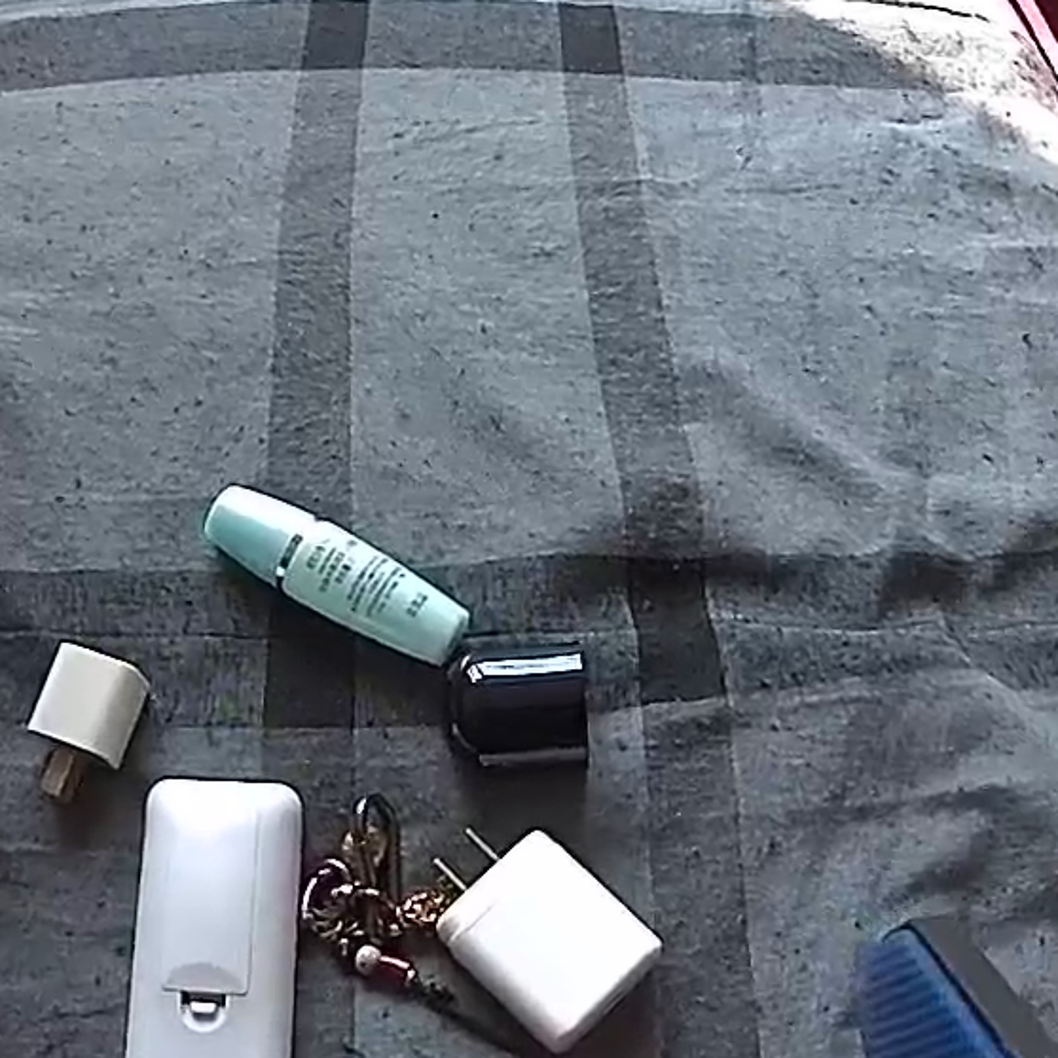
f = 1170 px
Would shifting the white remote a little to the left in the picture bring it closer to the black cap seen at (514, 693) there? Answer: No.
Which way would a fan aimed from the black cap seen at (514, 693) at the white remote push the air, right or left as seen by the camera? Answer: Left.
